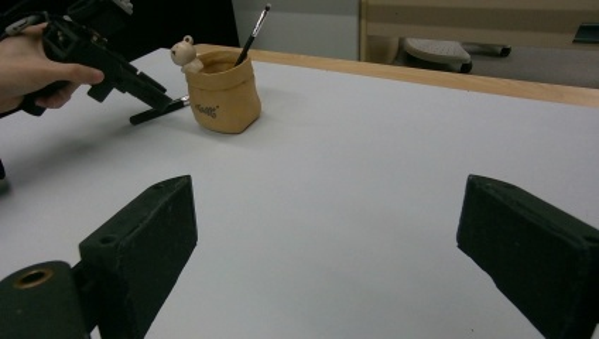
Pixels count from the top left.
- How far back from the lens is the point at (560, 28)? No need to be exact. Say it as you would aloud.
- one thousand one hundred four millimetres
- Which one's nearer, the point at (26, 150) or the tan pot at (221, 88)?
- the tan pot at (221, 88)
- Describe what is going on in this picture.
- A camera looks across a white tabletop between two dark gripper jaws. Towards the back left is a tan pot with a small animal figure on its rim and a thin stick-like tool standing in it, with another dark, slender item lying beside it. A hand at the left holds a black device near the pot, and part of a chair can be seen beyond the table.
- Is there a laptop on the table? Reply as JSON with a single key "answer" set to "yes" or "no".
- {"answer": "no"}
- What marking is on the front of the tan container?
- It has a small piece of dark, stylised lettering on it.
